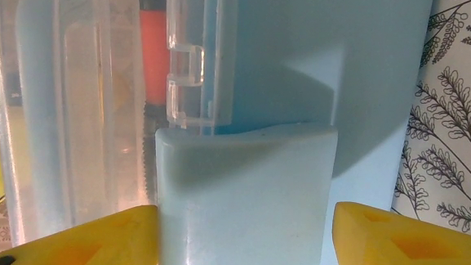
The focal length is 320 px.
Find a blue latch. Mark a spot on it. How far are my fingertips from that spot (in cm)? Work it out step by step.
Where the fingertips would meet: pixel (247, 218), depth: about 9.3 cm
Blue latch: pixel (245, 180), depth: about 8.1 cm
Forward = object depth - fingertip depth = 8.1 - 9.3 = -1.2 cm
Right of the fingertips: about -0.1 cm
Down from the fingertips: about -1.5 cm
Distance = sqrt(forward^2 + right^2 + down^2) = sqrt((-1.2)^2 + (-0.1)^2 + (-1.5)^2) = 1.9 cm
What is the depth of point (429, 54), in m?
0.10
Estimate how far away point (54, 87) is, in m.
0.10
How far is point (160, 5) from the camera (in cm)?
9.2
